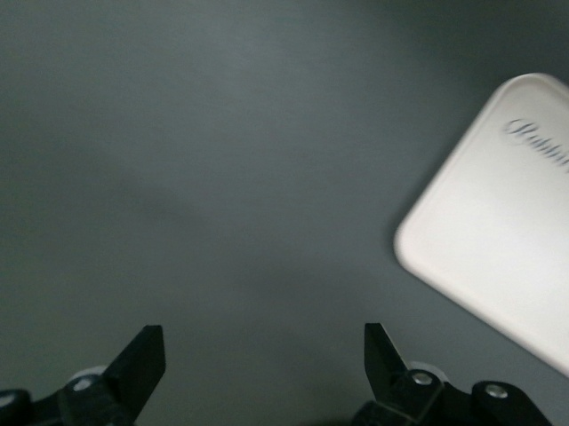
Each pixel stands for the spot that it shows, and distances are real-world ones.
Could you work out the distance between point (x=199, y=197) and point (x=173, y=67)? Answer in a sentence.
They're about 13.2 cm apart.
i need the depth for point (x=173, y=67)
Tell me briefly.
Around 34.0 cm.
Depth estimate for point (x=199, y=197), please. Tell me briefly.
Estimated at 35.7 cm.
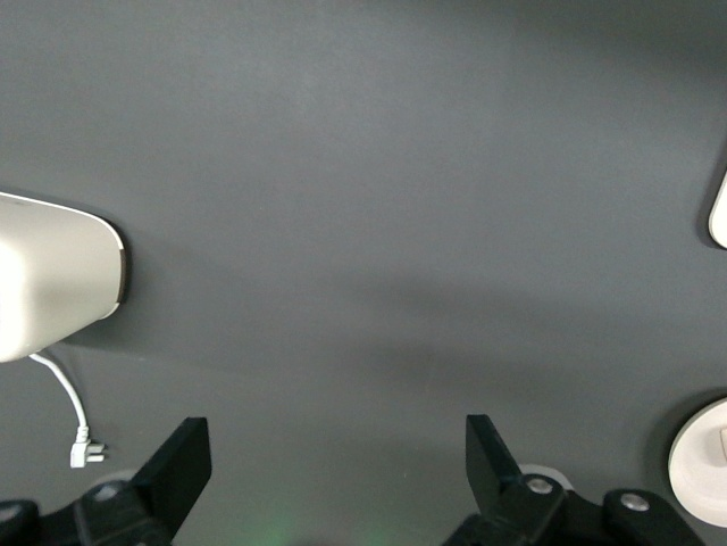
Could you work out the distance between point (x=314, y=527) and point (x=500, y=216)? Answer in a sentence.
They're about 50.8 cm apart.
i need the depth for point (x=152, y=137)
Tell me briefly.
Around 50.8 cm.
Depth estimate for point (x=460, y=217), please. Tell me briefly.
Estimated at 51.8 cm.
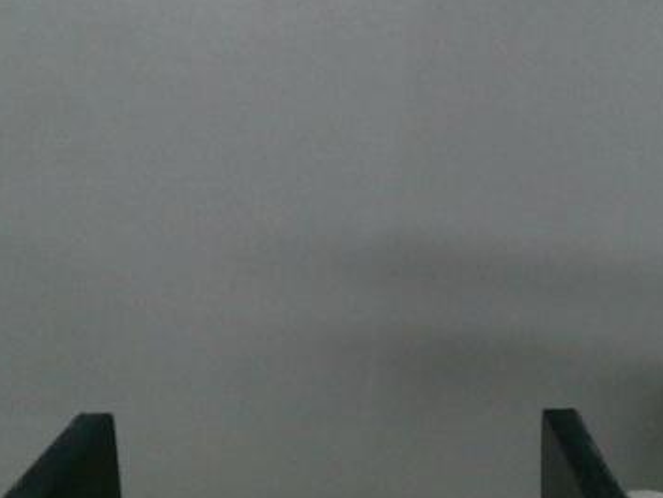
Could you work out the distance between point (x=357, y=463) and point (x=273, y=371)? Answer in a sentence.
They're about 10.6 cm apart.
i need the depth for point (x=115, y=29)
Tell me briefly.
Around 52.9 cm.
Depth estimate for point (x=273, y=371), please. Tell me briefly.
Estimated at 59.6 cm.
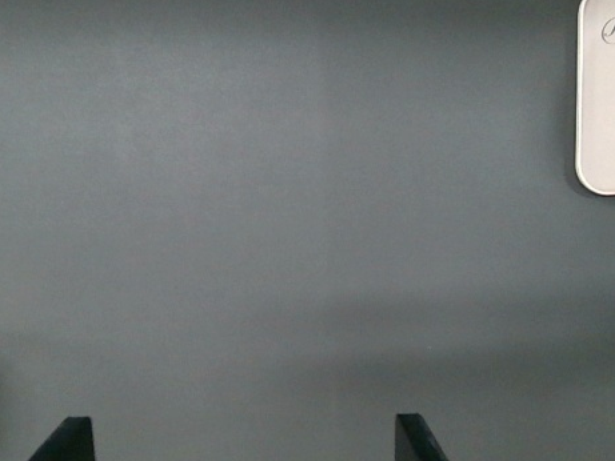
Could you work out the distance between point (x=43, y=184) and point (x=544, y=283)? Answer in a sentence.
They're about 55.8 cm apart.
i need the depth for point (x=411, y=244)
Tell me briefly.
Around 57.0 cm.
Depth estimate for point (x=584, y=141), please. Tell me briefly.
Estimated at 57.2 cm.
